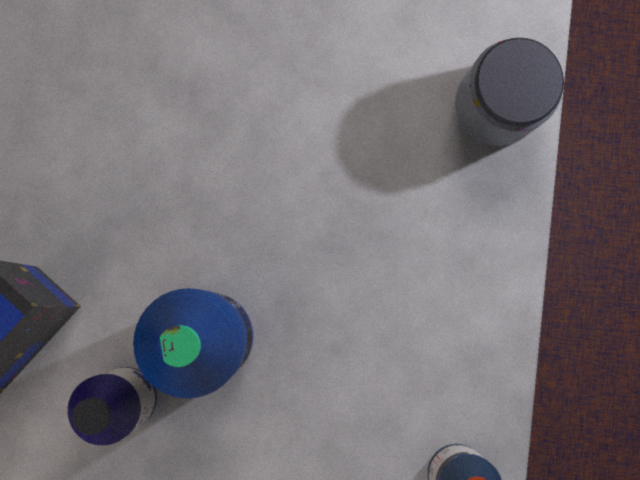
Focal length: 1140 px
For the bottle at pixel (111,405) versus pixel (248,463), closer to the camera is the bottle at pixel (111,405).
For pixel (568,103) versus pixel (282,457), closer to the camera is pixel (282,457).
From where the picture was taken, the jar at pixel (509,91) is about 1042 mm away.
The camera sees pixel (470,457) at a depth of 1042 mm.
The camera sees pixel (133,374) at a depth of 1081 mm.
